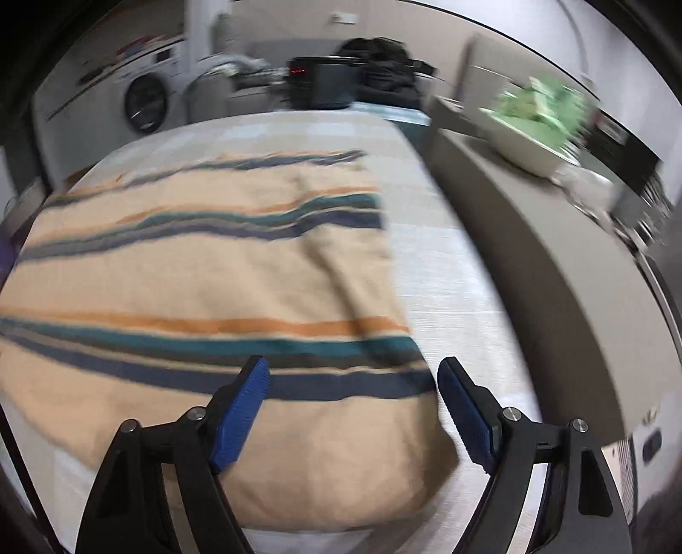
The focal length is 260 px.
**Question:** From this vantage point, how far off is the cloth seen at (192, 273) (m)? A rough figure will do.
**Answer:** About 0.16 meters.

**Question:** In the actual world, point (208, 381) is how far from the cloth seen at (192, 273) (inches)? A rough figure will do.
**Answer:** About 3 inches.

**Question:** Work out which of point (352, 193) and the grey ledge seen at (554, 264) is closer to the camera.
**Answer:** The grey ledge seen at (554, 264).

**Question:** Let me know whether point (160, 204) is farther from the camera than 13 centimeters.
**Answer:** Yes.

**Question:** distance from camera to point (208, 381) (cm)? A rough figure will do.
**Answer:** About 12 centimeters.

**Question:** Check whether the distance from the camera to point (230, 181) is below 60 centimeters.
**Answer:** Yes.

